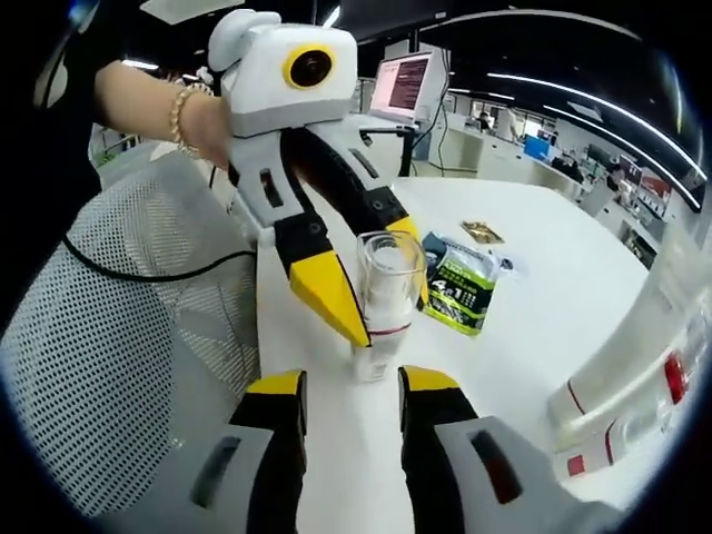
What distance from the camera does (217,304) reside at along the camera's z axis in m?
0.22

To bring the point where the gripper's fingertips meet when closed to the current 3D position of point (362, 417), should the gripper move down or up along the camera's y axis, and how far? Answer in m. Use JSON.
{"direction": "down", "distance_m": 0.055}

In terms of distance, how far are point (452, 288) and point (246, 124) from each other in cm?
24.9

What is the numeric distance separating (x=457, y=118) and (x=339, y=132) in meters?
3.80

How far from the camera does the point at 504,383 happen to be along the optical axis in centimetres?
15.9

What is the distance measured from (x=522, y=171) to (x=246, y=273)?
271.8 centimetres

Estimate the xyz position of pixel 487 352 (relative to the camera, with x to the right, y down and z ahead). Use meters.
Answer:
(0.129, 0.081, 0.188)

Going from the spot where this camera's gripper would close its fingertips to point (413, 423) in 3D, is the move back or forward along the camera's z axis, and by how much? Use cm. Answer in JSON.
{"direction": "back", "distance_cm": 5.9}

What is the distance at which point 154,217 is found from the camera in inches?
6.44

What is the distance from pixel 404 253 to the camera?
0.329 feet

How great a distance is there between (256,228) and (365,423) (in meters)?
0.15

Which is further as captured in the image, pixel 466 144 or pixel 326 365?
pixel 466 144

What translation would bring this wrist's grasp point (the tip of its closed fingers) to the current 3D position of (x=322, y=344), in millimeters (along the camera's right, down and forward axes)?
(-38, 12, 71)

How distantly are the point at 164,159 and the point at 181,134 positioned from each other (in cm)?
7.0

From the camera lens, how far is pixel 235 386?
167 mm

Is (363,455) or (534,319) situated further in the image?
(534,319)

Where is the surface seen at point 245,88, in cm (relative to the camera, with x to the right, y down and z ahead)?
(-5.3, -8.8, 8.1)

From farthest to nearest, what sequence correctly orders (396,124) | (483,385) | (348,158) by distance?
(396,124)
(483,385)
(348,158)

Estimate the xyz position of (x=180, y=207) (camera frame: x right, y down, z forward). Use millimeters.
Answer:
(-187, -66, 200)

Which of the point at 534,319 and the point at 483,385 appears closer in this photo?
the point at 483,385

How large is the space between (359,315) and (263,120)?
0.12m

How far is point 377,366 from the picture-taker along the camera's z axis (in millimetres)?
143

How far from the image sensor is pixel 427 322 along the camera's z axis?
219 millimetres

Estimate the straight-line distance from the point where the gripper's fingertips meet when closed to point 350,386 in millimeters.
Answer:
56

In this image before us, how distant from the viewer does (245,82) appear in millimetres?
79

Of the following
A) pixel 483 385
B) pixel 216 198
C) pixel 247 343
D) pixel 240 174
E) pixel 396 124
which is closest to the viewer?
pixel 240 174

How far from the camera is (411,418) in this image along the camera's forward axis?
0.07 meters
